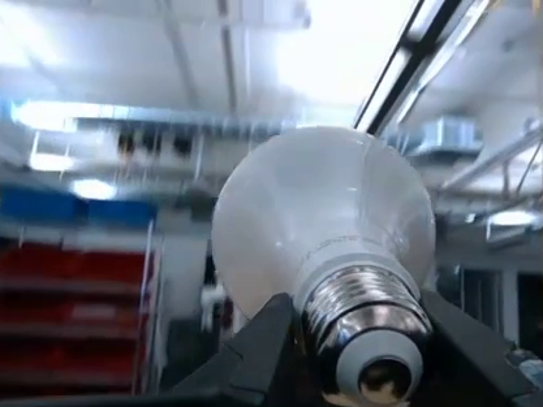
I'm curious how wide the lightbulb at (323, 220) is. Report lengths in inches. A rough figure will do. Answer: 3 inches.
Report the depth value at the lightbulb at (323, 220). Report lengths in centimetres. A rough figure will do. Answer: 12 centimetres.
